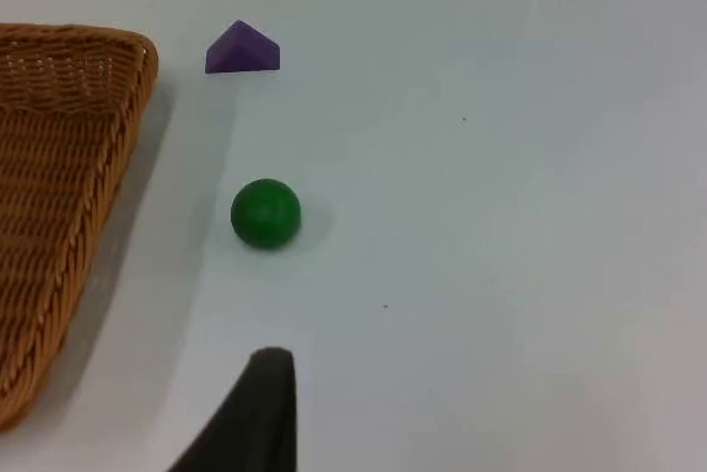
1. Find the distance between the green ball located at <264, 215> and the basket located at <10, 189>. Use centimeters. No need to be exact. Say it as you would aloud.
Nineteen centimetres.
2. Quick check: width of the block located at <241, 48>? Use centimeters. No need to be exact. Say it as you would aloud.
Four centimetres.
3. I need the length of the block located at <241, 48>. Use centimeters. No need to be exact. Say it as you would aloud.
Six centimetres.
